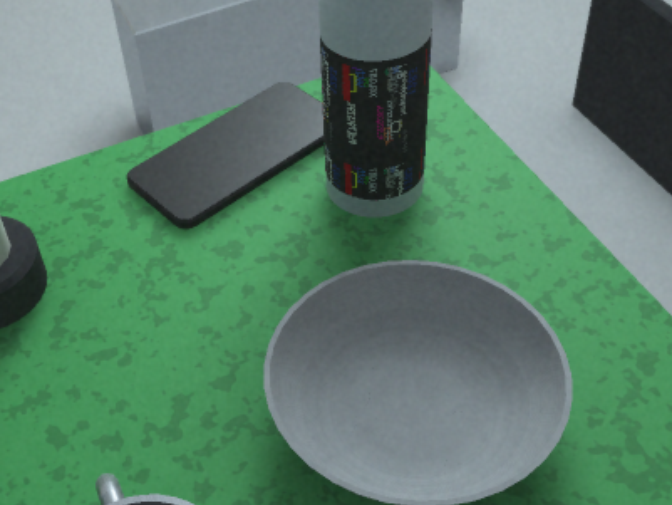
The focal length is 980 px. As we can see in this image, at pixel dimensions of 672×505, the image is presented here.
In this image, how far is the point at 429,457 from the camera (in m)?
0.50

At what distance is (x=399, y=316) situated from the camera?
55.5 cm

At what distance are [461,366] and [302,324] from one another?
0.290ft

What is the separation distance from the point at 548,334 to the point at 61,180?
34.1 centimetres

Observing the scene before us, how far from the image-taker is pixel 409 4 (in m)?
0.53

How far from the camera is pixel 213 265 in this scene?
1.976 feet

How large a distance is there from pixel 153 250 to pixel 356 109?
156 mm

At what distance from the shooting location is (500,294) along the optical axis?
53.9cm

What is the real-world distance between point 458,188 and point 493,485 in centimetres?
23.1

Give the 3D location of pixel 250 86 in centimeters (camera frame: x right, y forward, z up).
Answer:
(-17.9, 205.4, 34.8)

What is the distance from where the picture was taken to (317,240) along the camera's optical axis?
2.018 ft

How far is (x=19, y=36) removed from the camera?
2461mm

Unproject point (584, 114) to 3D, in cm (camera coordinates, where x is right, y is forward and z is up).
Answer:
(52.0, 215.7, 29.1)

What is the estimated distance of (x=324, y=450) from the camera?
0.49 m

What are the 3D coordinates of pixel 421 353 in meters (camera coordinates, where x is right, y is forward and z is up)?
(0.046, 0.549, -0.055)

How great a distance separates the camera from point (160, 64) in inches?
75.39
